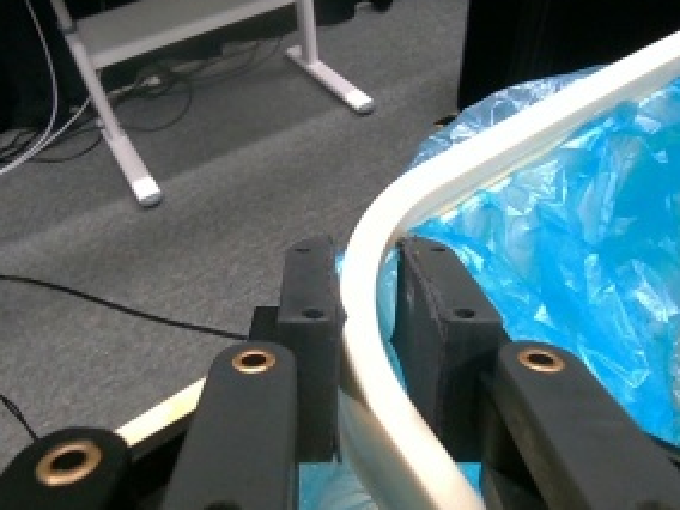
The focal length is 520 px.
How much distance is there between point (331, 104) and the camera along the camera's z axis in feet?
5.724

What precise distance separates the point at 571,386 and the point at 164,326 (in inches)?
47.99

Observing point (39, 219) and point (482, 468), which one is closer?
point (482, 468)

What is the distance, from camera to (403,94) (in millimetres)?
1766

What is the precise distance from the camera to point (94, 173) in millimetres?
1566

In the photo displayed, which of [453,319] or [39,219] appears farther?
[39,219]

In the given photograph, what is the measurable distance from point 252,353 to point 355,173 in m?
1.462

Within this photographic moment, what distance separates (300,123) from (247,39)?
1.943ft

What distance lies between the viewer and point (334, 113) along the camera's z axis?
5.612ft

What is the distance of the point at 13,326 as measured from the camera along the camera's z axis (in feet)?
3.969

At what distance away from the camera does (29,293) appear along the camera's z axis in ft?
4.174

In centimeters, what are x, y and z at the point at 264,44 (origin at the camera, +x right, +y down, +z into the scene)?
(-29.8, -83.0, 202.6)

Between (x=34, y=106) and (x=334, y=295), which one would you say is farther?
(x=34, y=106)

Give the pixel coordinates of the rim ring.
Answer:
(477, 156)

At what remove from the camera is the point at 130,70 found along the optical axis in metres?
1.865

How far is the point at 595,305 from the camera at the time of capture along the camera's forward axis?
0.134 m

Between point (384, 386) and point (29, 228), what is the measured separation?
5.279 ft

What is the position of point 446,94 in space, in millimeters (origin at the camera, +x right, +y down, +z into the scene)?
(354, -537, 1754)
